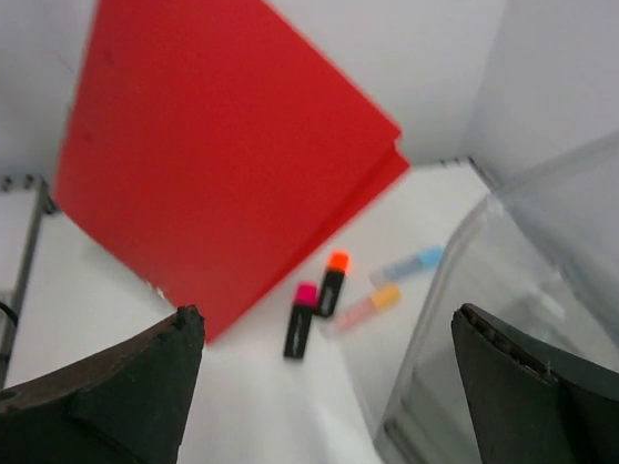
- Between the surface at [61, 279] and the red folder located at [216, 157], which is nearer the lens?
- the red folder located at [216, 157]
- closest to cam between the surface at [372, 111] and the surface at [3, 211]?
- the surface at [372, 111]
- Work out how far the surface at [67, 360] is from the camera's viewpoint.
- about 19.0 in
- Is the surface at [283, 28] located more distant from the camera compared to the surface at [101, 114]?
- no
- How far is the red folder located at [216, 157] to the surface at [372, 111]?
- about 5.1 in
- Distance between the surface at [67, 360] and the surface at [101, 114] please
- about 10.9 in
